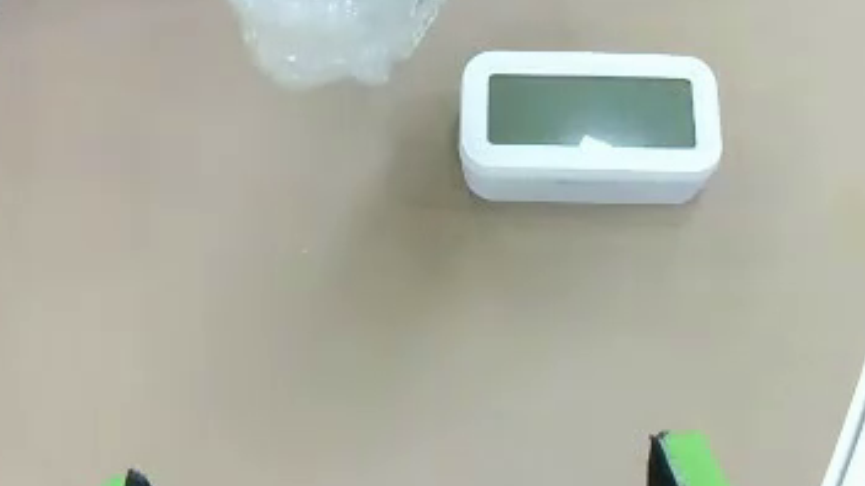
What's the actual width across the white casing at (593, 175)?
8.0 centimetres

